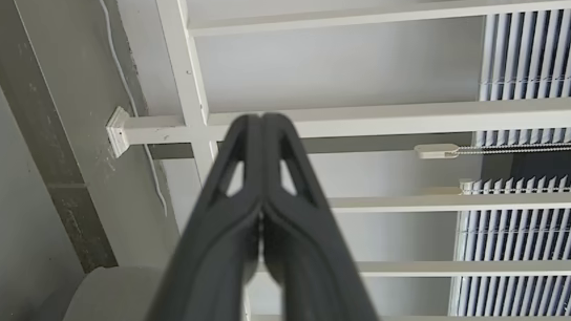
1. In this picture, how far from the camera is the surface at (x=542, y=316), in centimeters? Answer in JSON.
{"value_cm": 125.5}
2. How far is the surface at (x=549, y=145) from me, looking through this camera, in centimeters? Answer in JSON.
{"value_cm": 101.3}
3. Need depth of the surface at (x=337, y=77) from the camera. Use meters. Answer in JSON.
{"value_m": 1.109}
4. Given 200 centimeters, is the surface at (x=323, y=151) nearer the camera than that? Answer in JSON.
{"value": true}
